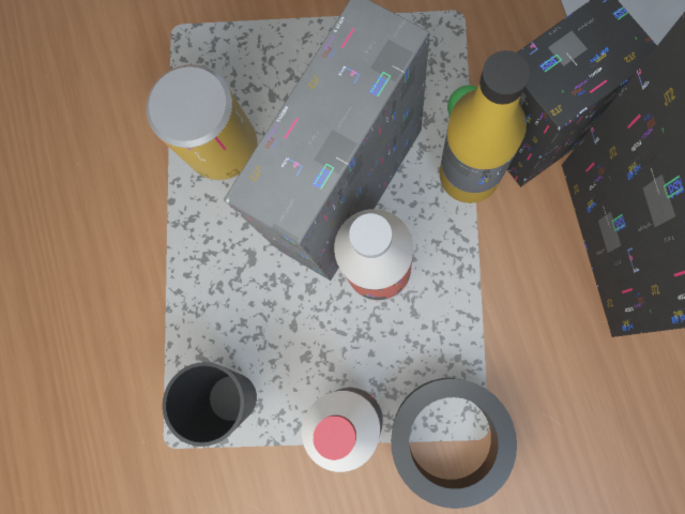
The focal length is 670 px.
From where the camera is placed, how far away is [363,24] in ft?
1.538

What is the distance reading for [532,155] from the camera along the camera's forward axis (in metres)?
0.564

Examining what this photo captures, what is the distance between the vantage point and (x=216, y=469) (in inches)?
24.73

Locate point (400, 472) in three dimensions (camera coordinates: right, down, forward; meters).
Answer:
(0.050, 0.184, 0.566)

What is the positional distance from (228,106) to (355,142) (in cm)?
16.2

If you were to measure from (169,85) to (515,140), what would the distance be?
293 millimetres

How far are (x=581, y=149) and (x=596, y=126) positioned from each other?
49 millimetres

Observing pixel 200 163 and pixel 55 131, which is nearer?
pixel 200 163

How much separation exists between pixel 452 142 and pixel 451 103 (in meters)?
0.124

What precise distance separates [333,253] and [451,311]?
13.5 cm

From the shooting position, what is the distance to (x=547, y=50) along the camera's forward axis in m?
0.493

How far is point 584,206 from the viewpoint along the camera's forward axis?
0.603 m

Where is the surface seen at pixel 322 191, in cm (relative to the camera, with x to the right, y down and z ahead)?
(-1.3, -4.5, 45.2)

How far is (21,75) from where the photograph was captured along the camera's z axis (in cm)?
71.0

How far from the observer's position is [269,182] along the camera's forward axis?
45.6 cm

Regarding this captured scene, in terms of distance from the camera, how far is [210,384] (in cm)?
62.6

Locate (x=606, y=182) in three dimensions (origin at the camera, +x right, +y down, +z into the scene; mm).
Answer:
(216, -61, 537)

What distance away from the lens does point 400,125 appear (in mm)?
551

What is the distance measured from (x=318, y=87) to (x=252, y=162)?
2.75 inches

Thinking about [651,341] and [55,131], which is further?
[55,131]
